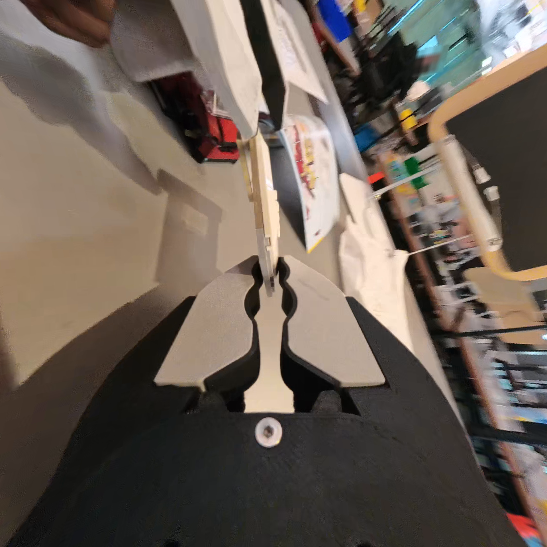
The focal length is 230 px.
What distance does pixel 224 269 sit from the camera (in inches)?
7.48

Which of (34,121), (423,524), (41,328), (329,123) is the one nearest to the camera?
(423,524)

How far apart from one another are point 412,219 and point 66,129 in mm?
1711

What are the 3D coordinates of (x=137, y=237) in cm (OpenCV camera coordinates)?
(-8.9, -2.4, 15.0)

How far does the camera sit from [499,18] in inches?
174.85

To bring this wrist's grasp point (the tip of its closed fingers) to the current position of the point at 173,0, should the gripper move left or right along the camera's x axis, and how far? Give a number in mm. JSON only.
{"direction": "left", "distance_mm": 33}

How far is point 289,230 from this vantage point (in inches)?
10.66

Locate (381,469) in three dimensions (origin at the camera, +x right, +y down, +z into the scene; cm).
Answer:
(2.1, 3.8, 4.5)

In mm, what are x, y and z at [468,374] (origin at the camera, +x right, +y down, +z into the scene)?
(1171, 605, 1378)

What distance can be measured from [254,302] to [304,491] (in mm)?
69

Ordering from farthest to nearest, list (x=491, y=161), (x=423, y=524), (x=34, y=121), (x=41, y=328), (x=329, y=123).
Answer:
(x=329, y=123)
(x=491, y=161)
(x=34, y=121)
(x=41, y=328)
(x=423, y=524)

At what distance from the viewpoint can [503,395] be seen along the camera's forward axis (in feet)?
5.348

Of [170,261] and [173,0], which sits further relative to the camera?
[170,261]

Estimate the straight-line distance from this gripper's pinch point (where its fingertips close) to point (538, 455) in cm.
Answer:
220.9

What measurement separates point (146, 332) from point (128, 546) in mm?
114

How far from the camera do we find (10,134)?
0.396 feet

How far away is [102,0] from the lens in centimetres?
11.9

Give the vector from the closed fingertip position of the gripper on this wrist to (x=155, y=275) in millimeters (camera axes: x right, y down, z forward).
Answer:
(-77, 10, 6)

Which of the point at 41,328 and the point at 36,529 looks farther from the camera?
the point at 41,328

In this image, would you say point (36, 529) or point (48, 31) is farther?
point (48, 31)

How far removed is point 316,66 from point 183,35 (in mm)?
625

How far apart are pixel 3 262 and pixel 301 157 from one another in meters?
0.245

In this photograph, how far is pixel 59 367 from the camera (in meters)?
0.108

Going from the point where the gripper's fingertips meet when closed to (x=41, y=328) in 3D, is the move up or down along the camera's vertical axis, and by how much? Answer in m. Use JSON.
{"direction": "down", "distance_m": 0.034}

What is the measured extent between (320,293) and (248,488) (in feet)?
0.222

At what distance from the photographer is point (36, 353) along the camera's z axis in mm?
105

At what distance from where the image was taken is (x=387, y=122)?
4.724 m
